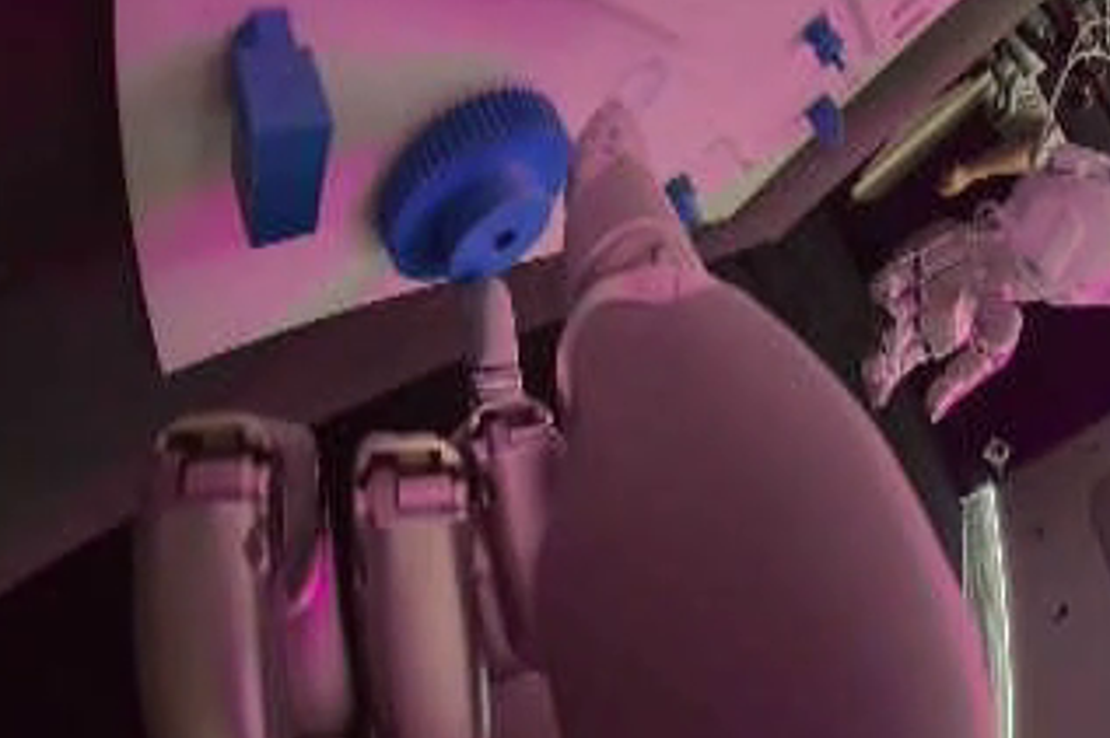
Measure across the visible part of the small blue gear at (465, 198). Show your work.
Actual span ~ 5.5 cm
Edges: (393, 256), (560, 123)
Apparent span = sqrt((560 - 393)**2 + (256 - 123)**2) = 213 px
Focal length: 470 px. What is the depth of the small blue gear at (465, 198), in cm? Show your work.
Depth = focal length * actual span / apparent span = 470 * 5.5 / 213 = 12.1 cm
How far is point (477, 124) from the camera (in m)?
0.108
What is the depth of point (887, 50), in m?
0.247
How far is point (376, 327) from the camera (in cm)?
18.6
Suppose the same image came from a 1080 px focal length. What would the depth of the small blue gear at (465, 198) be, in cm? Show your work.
Depth = focal length * actual span / apparent span = 1080 * 5.5 / 213 = 27.9 cm
